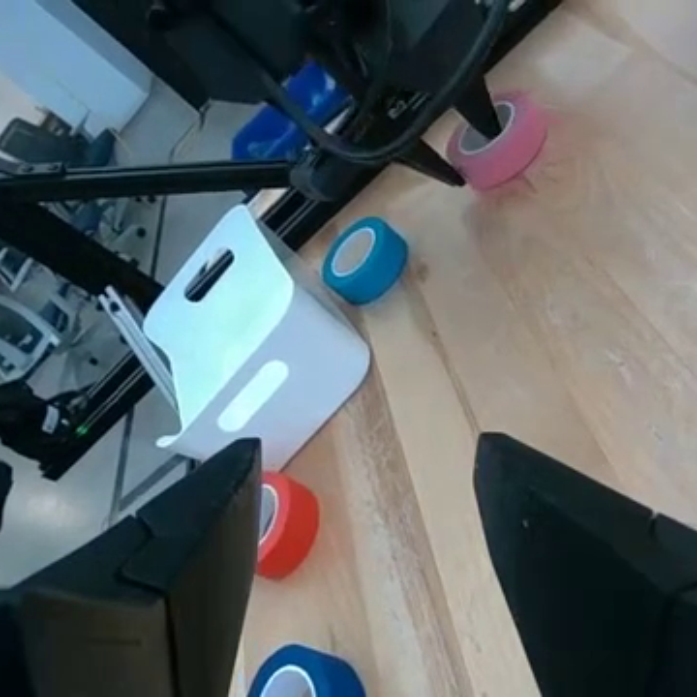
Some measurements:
From the viewpoint of someone looking out from the camera, is the pink roll on their right or left?
A: right B: left
Answer:
A
If an object sitting exactly at the photo's centre swapped places with the pink roll, which way would the pink roll move, left or right?
A: left B: right
Answer:
A
